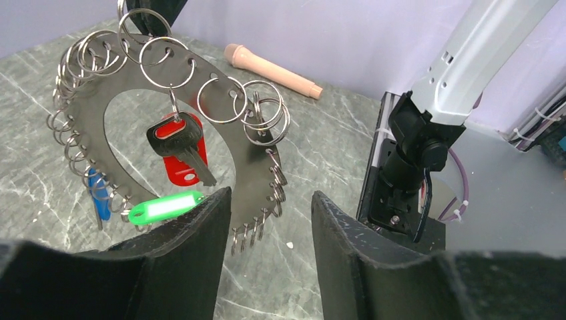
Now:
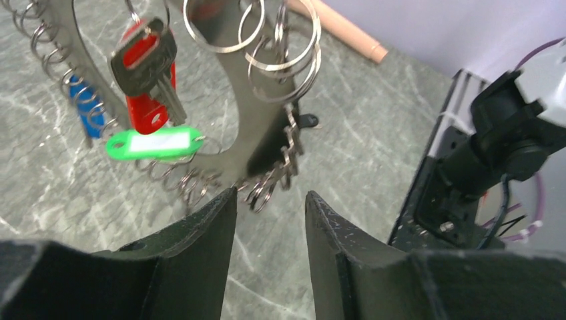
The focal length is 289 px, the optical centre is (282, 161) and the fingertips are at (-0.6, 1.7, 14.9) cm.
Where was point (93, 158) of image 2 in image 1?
[84, 223]
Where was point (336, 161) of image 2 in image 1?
[296, 185]
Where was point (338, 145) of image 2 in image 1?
[295, 172]
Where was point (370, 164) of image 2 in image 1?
[325, 182]
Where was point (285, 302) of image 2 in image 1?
[274, 309]
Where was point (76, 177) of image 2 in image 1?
[72, 242]
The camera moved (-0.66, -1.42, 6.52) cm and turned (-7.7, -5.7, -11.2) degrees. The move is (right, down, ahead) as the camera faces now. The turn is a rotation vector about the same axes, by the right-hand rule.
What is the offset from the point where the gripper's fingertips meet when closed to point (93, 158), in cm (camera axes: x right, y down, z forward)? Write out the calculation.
In image 1: (84, 223)
Lens distortion: small
With the camera's turn undone = (84, 223) rotated by (7.7, 5.7, 11.2) degrees = (121, 147)
Parallax in x = 121 − 93 = 28 px
Pixels from centre = 121 − 282 = -161 px
Depth = (focal length × move right − pixels from centre × move ahead) ÷ parallax = (289 × (-0.66) − (-161) × 6.52) ÷ 28 = (-190.74 − (-1049.72)) ÷ 28 = 858.98 ÷ 28 = 30.7 cm
Right of the camera ≈ -20.3 cm
Down from the camera ≈ -0.4 cm
From the fingertips = (right, down, depth) − fingertips = (-20.3, -0.4, 30.7) − (-0.6, 1.7, 14.9) = (-19.7, -2.1, 15.8) cm
Between the fingers? no
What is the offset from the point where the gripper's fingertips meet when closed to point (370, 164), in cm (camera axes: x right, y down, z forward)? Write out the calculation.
In image 1: (325, 182)
Lens distortion: small
With the camera's turn undone = (325, 182) rotated by (7.7, 5.7, 11.2) degrees = (353, 154)
Parallax in x = 353 − 370 = -17 px
Pixels from centre = 353 − 282 = 71 px
Depth = (focal length × move right − pixels from centre × move ahead) ÷ parallax = (289 × (-0.66) − 71 × 6.52) ÷ (-17) = (-190.74 − 462.92) ÷ (-17) = -653.66 ÷ (-17) = 38.5 cm
Right of the camera = (x − centre x) × depth ÷ focal length = (370 − 282) × 38.5 ÷ 289 = 11.7 cm
Down from the camera = (y − centre y) × depth ÷ focal length = (164 − 161) × 38.5 ÷ 289 = 0.4 cm
From the fingertips = (right, down, depth) − fingertips = (11.7, 0.4, 38.5) − (-0.6, 1.7, 14.9) = (12.3, -1.3, 23.6) cm
Between the fingers? no
